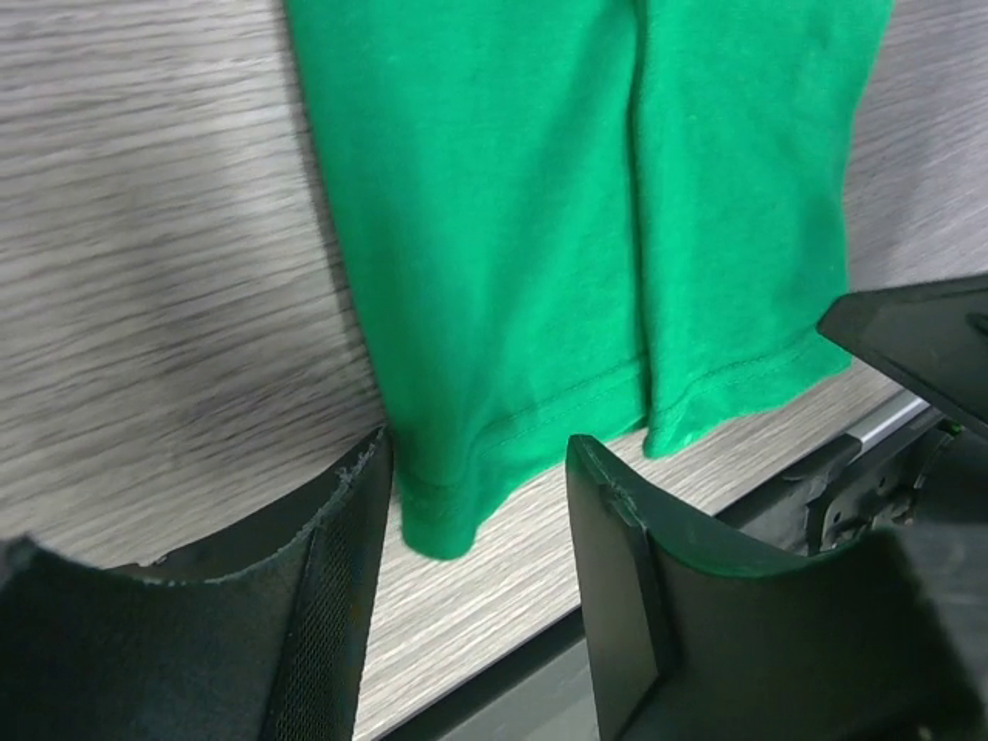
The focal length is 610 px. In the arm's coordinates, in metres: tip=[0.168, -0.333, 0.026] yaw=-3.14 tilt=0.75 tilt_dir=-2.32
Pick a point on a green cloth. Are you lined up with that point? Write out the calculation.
Green cloth: pixel (584, 192)
Going straight down, the gripper lands at: (469, 439)
Gap right in the image ≈ 0.036 m
Gap up in the image ≈ 0.059 m
Image right, in the arm's axes = (cos(yaw), sin(yaw)) = (cos(-3.14), sin(-3.14)) = (-1.000, -0.002)
Image up, in the arm's axes = (-sin(yaw), cos(yaw)) = (0.002, -1.000)
Move = gap right × image right + gap up × image up = 0.036 × (-1.000, -0.002) + 0.059 × (0.002, -1.000) = (-0.036, -0.059) m
Target = tip + move = (0.168, -0.333) + (-0.036, -0.059) = (0.132, -0.392) m
Length of the move = √((-0.036)² + (-0.059)²) = 0.069 m
Lined up (within 0.02 m)? 0.069 ≥ 0.02, so no
